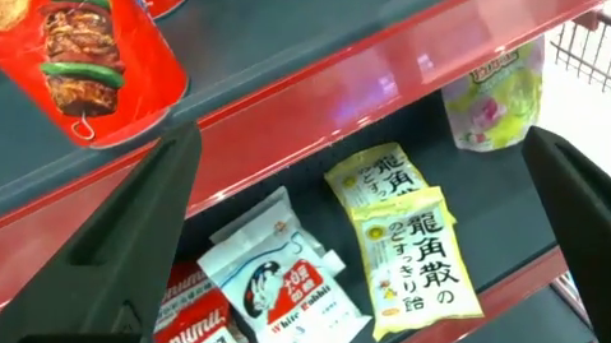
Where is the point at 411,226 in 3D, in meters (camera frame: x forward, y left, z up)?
(0.575, -0.147, -0.076)

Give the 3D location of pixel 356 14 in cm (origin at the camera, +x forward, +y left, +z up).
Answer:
(21.0, -2.6, 8.0)

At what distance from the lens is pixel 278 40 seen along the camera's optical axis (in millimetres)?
218

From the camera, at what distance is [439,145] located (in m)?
0.68

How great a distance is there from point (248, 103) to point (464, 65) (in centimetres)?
11.8

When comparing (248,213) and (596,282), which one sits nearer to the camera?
(596,282)

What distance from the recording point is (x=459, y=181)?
62.7 cm

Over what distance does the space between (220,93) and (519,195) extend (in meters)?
0.53

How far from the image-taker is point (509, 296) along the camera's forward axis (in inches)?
20.87

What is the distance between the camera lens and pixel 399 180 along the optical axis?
63.2 cm

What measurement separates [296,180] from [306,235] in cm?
10.4

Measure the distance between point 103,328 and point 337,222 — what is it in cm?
57.1

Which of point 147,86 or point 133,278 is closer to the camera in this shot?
point 133,278

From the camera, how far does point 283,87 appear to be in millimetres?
201

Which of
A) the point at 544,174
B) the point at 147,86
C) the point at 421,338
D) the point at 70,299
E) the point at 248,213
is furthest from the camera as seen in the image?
the point at 248,213

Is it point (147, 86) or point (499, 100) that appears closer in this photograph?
point (147, 86)

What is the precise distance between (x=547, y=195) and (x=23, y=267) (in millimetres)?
219

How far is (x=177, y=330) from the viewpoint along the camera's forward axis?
0.56m

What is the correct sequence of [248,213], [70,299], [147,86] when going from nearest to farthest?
[70,299] → [147,86] → [248,213]

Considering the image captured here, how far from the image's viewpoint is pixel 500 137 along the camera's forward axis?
24.45 inches

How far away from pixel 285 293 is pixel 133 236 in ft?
1.60

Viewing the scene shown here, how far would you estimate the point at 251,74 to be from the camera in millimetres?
201

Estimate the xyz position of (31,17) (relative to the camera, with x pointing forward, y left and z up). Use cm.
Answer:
(15.6, 9.8, 5.6)
